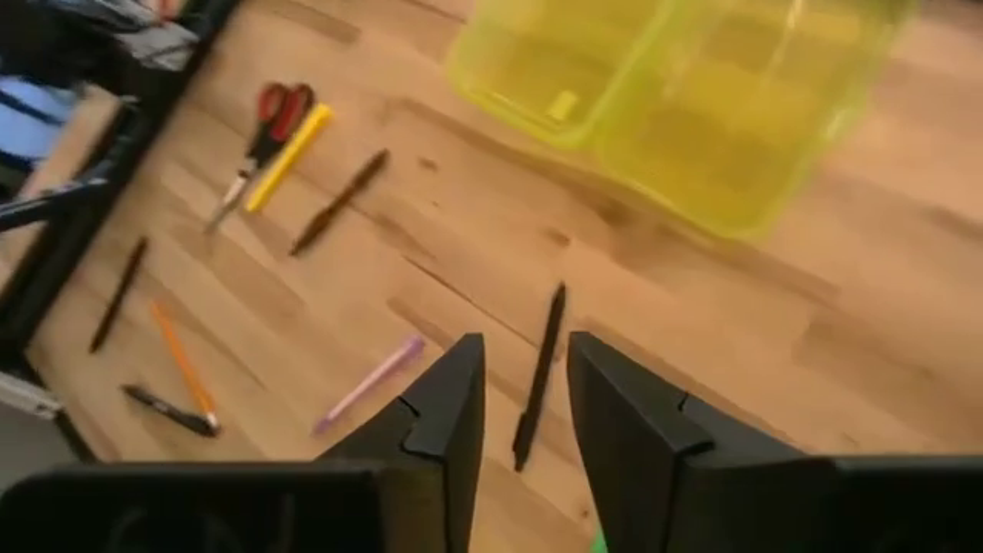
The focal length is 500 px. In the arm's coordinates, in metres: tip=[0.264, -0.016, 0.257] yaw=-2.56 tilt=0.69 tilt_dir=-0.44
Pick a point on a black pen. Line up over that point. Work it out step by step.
Black pen: at (538, 377)
Spot straight below the gripper: (655, 375)
Offset right in the picture ≈ -0.086 m
Offset up in the picture ≈ -0.001 m
Picture right, in the arm's axes = (cos(yaw), sin(yaw)) = (cos(-2.56), sin(-2.56)) = (-0.836, -0.549)
Picture up, in the arm's axes = (-sin(yaw), cos(yaw)) = (0.549, -0.836)
Move = offset right × picture right + offset up × picture up = -0.086 × (-0.836, -0.549) + (-0.001) × (0.549, -0.836) = (0.071, 0.048) m
Goal = tip + move = (0.264, -0.016) + (0.071, 0.048) = (0.335, 0.032) m
Distance to move = √(0.071² + 0.048²) = 0.086 m
Lined up already (within 0.02 m)? 0.086 ≥ 0.02, so no
